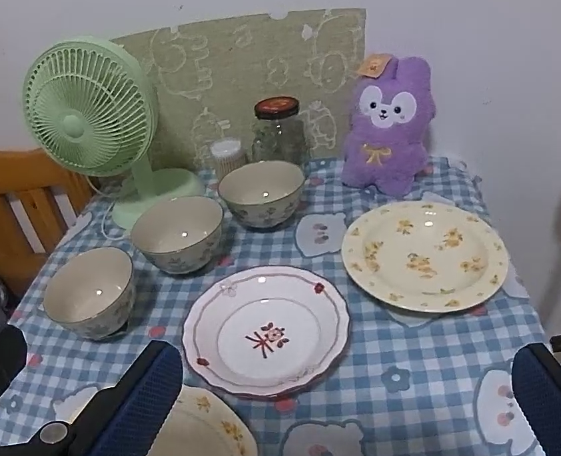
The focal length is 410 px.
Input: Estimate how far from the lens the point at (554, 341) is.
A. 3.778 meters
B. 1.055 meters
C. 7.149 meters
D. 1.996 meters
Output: B. 1.055 meters
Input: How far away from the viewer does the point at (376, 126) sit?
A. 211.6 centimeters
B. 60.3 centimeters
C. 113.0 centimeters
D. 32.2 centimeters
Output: B. 60.3 centimeters
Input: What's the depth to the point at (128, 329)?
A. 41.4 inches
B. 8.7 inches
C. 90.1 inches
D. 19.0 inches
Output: D. 19.0 inches
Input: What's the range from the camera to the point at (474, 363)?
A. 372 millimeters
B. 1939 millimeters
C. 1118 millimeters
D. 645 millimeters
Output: A. 372 millimeters
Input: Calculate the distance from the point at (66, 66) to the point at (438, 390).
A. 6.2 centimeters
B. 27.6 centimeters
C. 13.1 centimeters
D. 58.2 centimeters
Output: D. 58.2 centimeters
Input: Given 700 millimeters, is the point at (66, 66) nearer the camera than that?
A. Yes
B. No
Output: A. Yes
